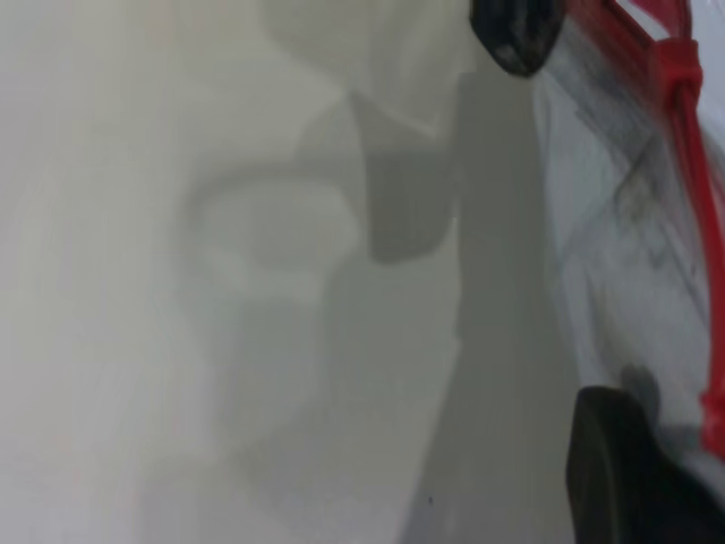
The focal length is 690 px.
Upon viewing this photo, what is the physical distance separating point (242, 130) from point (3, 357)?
90mm

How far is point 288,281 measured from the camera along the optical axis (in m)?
0.189

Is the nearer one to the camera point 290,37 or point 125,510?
point 125,510

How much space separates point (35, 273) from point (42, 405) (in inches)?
1.38

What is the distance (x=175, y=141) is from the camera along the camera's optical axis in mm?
203

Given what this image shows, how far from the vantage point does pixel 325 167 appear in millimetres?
208

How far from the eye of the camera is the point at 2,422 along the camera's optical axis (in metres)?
0.162

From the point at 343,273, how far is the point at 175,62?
0.287ft

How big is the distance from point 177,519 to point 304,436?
1.35 inches

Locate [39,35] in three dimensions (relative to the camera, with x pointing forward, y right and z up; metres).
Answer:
(0.214, -0.101, 0.075)

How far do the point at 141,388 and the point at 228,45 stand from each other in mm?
114

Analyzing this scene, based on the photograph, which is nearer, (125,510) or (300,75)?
(125,510)

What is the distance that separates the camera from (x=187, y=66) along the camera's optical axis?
21.6 cm

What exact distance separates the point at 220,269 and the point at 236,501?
0.061m

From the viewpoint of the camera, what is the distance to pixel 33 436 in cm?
16.2

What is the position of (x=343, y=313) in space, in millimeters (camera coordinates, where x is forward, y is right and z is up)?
(187, -7, -9)

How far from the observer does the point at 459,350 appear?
0.615 ft

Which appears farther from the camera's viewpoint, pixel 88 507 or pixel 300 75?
pixel 300 75

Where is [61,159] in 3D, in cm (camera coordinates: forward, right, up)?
(19.5, -8.6, 3.4)

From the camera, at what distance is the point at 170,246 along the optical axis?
18.8cm

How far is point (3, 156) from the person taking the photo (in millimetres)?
193
